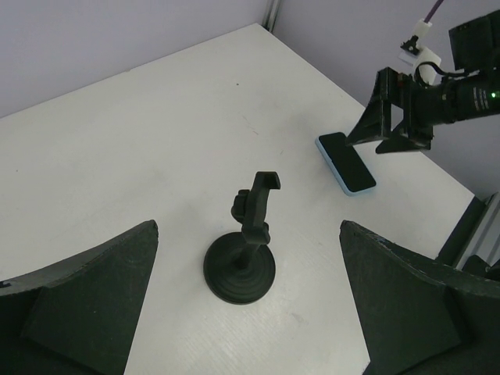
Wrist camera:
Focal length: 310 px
the phone at (355, 179) z distance from camera	0.609 metres.
the phone at (355, 179) actual length	0.144 metres.
